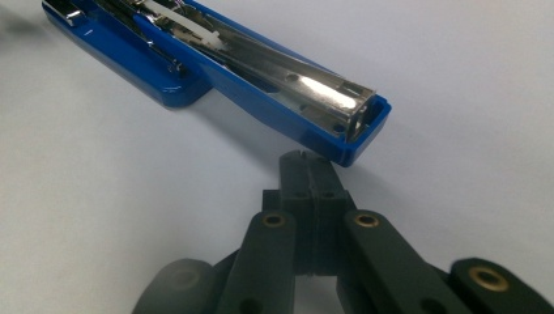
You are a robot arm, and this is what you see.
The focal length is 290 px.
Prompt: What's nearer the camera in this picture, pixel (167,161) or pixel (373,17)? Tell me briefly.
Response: Pixel (167,161).

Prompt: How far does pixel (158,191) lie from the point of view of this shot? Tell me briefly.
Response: 4.5 in or so.

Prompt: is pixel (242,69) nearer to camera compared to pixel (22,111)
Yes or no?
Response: Yes

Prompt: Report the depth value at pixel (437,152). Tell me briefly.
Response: Maybe 4.8 in.

